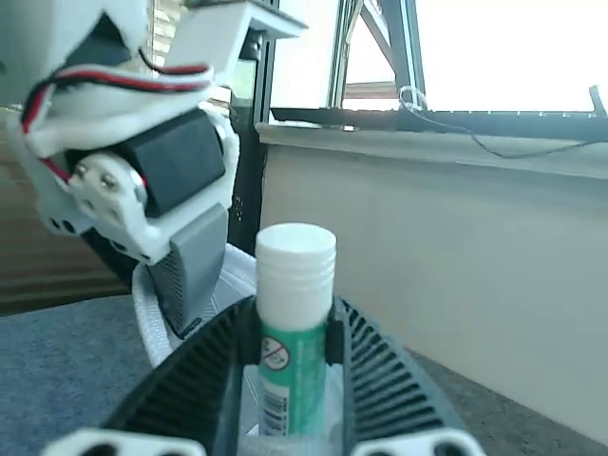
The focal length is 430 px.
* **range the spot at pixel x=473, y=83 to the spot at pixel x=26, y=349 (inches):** 33.3
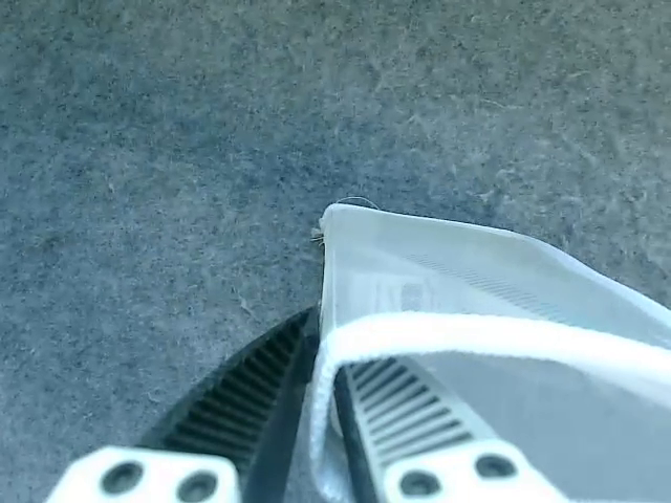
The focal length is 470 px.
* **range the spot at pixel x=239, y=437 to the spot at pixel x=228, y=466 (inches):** 0.4
